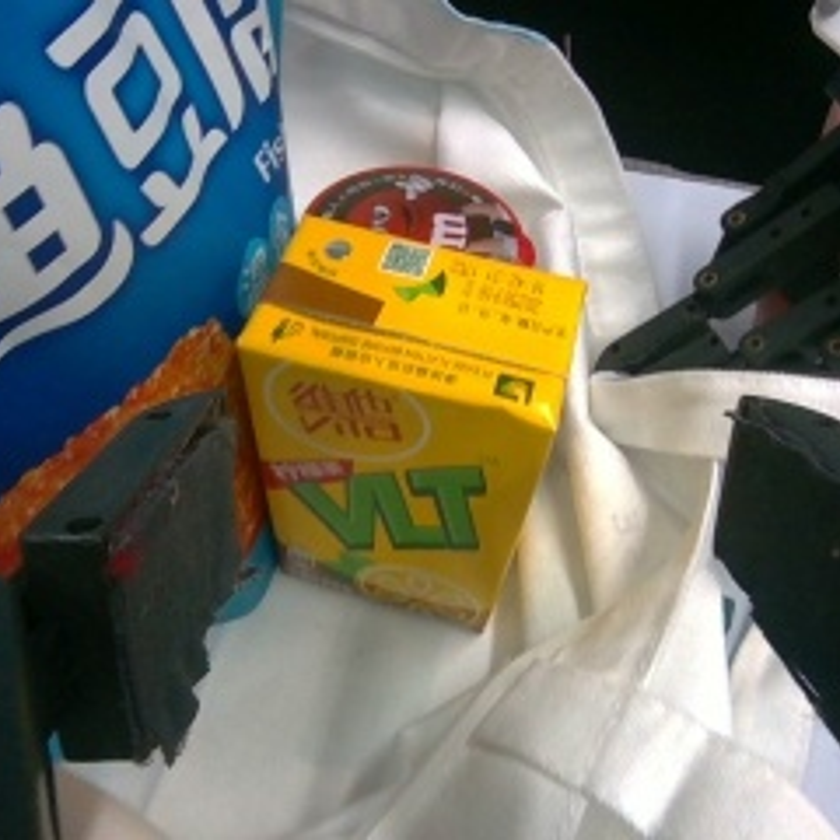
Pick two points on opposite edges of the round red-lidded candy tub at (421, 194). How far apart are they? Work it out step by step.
Physical size ≈ 5.5 cm
Opposite edges: (335, 182), (518, 228)
Size in the image = √((518 − 335)² + (228 − 182)²) = 189 px
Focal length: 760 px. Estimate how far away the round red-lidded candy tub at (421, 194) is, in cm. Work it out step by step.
Distance from the camera = focal length × physical size ÷ size in the image = 760 × 5.5 ÷ 189 = 22.1 cm
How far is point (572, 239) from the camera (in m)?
0.245
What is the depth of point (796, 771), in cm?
20.2
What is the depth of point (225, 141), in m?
0.149
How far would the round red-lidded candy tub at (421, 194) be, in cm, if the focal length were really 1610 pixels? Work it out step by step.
Distance from the camera = focal length × physical size ÷ size in the image = 1610 × 5.5 ÷ 189 = 46.9 cm
